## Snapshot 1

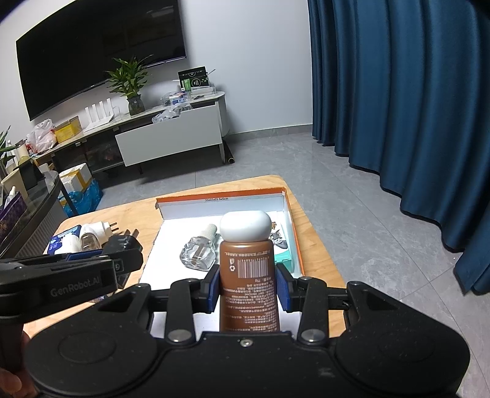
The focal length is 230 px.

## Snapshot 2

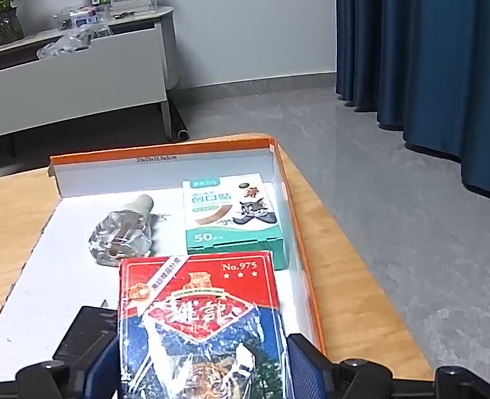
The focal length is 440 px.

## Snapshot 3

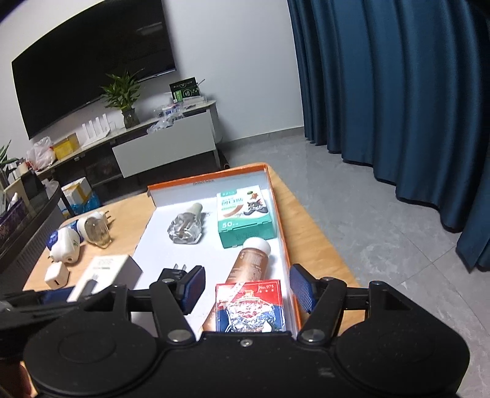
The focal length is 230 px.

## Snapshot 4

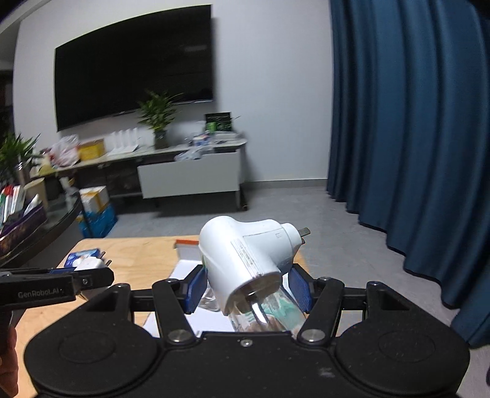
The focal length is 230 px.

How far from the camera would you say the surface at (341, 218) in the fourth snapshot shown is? 144.3 cm
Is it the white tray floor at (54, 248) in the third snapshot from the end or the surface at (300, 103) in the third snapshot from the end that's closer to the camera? The white tray floor at (54, 248) in the third snapshot from the end
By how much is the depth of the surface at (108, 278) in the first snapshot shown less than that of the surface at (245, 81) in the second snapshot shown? 178.2 cm
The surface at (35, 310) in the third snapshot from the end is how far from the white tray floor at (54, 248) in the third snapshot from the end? 8.1 cm
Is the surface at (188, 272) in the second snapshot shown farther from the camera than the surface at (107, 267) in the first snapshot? Yes
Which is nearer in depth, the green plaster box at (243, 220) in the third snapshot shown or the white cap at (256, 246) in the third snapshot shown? The white cap
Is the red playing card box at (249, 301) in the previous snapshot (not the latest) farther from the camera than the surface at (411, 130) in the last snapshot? No
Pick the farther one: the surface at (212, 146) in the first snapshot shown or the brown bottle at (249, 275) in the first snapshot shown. The surface at (212, 146) in the first snapshot shown
